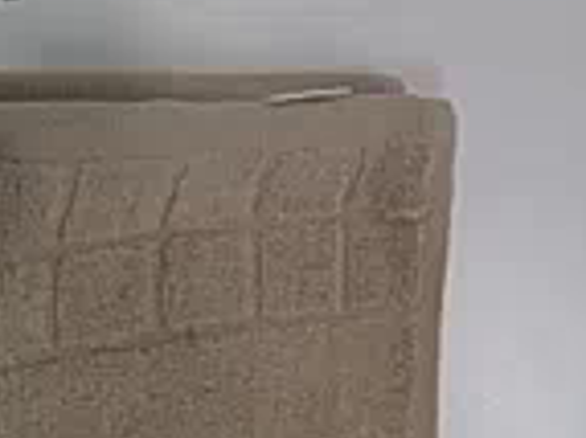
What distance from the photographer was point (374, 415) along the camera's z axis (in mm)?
290

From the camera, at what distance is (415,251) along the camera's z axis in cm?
28.5

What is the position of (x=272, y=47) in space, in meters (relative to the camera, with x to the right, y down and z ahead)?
(-0.006, -0.053, 0.274)

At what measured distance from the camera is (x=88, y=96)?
243 millimetres

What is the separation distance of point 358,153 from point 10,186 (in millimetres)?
100

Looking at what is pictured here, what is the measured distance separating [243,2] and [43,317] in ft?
0.354

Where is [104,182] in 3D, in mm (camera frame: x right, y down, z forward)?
(-48, -9, 234)

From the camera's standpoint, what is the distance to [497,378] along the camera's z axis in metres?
0.330

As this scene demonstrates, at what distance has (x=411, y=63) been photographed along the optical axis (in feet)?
0.974

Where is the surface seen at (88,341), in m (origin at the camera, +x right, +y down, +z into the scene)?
(-0.054, 0.033, 0.244)

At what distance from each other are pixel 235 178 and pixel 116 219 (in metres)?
0.035

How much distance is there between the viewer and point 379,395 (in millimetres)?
289

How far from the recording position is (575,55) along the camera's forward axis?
1.075 ft

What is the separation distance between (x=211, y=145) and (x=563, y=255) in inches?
6.30

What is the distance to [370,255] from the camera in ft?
0.917

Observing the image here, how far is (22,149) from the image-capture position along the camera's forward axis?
0.728 feet

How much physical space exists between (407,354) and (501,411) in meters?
0.066
